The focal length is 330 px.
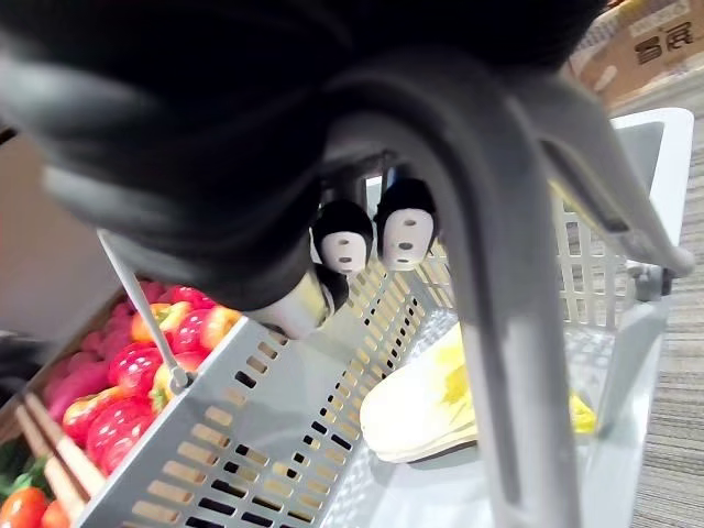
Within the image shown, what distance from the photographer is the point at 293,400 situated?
285mm

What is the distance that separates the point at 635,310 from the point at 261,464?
0.270 m

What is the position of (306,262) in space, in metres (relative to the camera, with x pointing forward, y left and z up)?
(0.082, 0.009, 0.004)

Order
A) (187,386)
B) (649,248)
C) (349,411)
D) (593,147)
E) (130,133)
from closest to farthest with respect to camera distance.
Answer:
(130,133) < (593,147) < (649,248) < (187,386) < (349,411)

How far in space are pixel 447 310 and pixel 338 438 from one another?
7.62 inches

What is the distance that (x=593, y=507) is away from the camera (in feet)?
0.377

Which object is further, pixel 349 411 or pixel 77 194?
pixel 349 411

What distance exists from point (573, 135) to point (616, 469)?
0.403 ft

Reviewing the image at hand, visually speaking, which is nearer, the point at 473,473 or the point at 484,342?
the point at 484,342

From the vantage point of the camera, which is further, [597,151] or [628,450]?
[628,450]

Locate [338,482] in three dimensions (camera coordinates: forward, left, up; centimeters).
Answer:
(31.7, 0.5, -19.7)

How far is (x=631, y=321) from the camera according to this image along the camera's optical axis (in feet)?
0.472

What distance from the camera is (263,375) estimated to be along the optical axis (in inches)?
10.42

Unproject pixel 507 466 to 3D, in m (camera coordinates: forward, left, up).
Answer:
(0.061, -0.030, -0.035)

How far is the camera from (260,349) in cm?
26.2

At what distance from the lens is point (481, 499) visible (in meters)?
0.261

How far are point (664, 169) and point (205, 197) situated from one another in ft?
0.756

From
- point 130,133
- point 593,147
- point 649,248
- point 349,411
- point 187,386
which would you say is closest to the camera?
point 130,133

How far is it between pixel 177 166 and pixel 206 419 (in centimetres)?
23.4

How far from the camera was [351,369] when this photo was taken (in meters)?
0.333

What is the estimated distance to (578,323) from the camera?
28.9 centimetres

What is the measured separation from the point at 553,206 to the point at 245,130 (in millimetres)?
236

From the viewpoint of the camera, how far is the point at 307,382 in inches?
11.66
